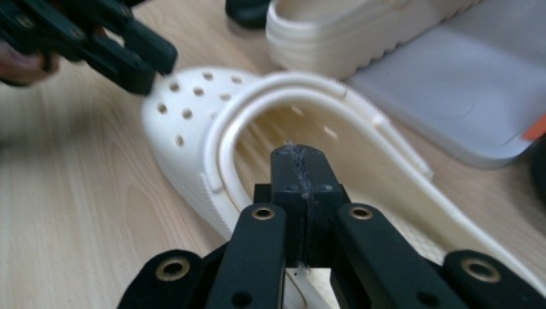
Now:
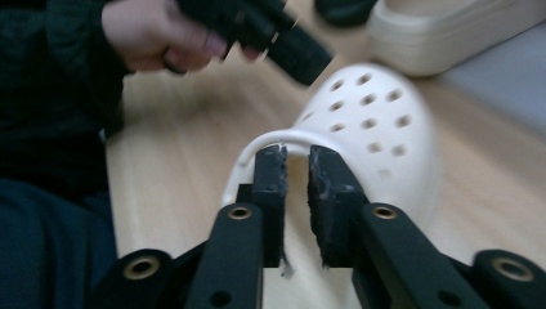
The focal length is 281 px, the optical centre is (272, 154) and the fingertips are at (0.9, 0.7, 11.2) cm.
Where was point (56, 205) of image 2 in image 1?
out of view
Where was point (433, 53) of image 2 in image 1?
[329, 58]
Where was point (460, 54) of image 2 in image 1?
[359, 59]
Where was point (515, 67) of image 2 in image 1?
[414, 71]
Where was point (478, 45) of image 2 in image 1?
[378, 48]
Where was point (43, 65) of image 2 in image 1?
out of view
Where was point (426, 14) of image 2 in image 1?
[316, 17]
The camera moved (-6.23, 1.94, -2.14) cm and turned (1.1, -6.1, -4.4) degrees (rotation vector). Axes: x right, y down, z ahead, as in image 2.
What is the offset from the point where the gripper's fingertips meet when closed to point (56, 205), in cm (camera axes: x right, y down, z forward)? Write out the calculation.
Match in image 1: out of view, so can't triangulate
Depth ≈ 24.5 cm
Right of the camera ≈ -19.1 cm
Down from the camera ≈ 4.5 cm
From the fingertips = (right, down, depth) − fingertips = (-19.1, 4.5, 24.5) − (0.9, 0.7, 11.2) = (-20.0, 3.8, 13.3) cm
Between the fingers? no
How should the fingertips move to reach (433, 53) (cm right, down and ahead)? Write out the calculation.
Match in image 1: (329, 58)
Lens distortion: small
Without the rotation = (329, 58) rotated by (-1.1, 6.1, 4.4) degrees = (368, 67)
Parallax in x = 368 − 433 = -65 px
Pixels from centre = 368 − 272 = 96 px
Depth = (focal length × move right − pixels from centre × move ahead) / parallax = (281 × (-6.23) − 96 × (-2.14)) / (-65) = (-1750.63 − (-205.44)) / (-65) = -1545.19 / (-65) = 23.8 cm
Right of the camera = (x − centre x) × depth / focal length = (433 − 272) × 23.8 / 281 = 13.6 cm
Down from the camera = (y − centre y) × depth / focal length = (53 − 154) × 23.8 / 281 = -8.6 cm
From the fingertips = (right, down, depth) − fingertips = (13.6, -8.6, 23.8) − (0.9, 0.7, 11.2) = (12.7, -9.3, 12.6) cm
Between the fingers? no
